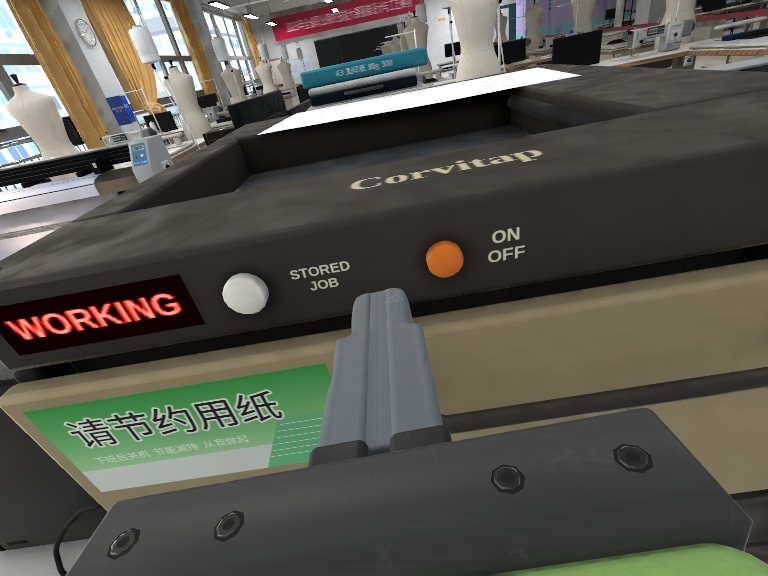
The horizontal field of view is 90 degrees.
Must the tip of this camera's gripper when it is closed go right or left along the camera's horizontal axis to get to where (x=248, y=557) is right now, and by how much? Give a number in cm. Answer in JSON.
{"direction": "left", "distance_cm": 2.0}

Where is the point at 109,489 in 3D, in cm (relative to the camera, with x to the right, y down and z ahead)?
(-18.3, 13.4, 25.4)

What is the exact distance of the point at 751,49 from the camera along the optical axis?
294.0 centimetres

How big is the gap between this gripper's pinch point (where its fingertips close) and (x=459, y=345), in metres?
0.065

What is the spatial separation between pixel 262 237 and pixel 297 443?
0.433 ft

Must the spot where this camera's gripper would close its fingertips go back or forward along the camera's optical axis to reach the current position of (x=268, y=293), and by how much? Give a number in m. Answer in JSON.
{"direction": "forward", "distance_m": 0.046}

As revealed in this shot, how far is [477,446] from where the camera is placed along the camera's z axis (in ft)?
0.203

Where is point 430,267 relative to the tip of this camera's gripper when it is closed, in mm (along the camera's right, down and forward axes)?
(22, -23, 35)

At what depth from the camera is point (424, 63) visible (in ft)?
4.104

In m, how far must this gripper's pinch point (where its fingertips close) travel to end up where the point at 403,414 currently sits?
0.070

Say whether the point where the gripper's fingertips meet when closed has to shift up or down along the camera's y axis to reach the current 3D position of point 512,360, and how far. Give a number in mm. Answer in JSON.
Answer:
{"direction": "down", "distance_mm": 26}

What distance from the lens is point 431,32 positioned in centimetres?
1733.9

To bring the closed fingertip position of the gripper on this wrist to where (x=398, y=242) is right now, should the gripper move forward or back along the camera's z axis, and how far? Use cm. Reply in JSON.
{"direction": "forward", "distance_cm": 3.6}

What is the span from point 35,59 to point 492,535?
28.460ft

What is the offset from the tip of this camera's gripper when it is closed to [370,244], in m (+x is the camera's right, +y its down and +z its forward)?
(-0.008, -0.035, 0.036)

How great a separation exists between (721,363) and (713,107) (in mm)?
156

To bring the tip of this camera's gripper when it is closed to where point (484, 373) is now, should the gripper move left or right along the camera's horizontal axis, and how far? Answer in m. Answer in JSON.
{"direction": "right", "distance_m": 0.055}

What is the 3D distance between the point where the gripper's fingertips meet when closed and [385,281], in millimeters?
50

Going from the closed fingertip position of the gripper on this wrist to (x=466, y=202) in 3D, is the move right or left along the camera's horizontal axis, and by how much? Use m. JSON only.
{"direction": "right", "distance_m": 0.038}

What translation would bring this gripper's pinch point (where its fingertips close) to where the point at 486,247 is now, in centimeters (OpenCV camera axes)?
(5.1, -3.4, 3.9)
